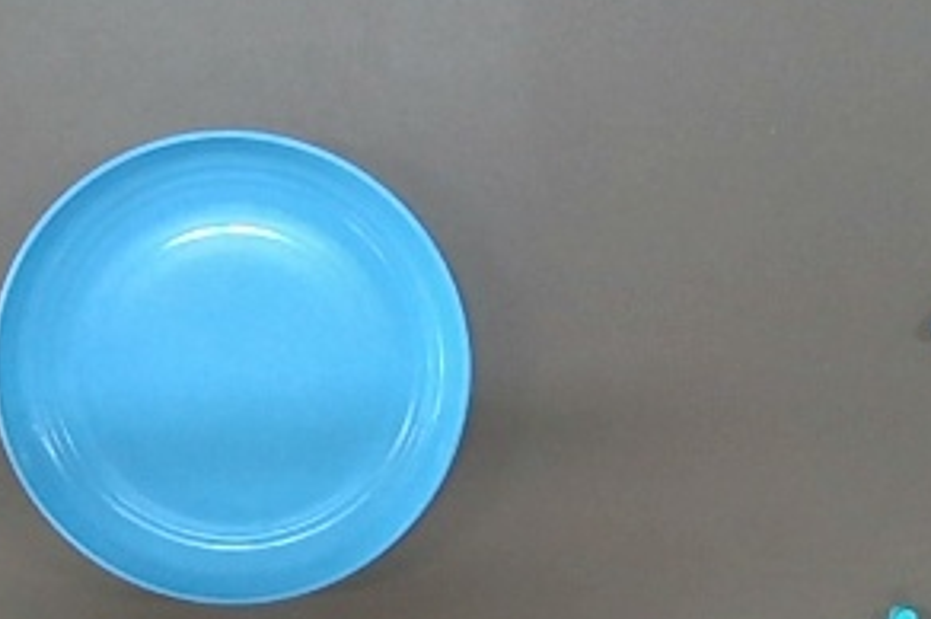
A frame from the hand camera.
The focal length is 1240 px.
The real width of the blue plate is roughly 19.6 centimetres.
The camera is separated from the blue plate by 52.6 centimetres.
